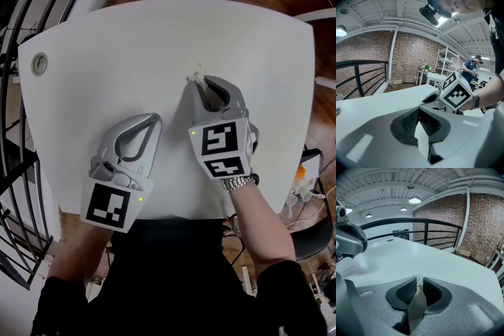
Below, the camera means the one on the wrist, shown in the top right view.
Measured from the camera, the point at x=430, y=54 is 7 ft away.
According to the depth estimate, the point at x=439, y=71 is 9 ft from the camera.
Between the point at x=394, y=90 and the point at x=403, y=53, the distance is 5 ft.
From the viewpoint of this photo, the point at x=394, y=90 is 5 ft away.
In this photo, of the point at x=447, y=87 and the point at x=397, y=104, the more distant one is the point at x=397, y=104.
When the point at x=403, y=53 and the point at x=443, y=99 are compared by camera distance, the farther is the point at x=403, y=53.
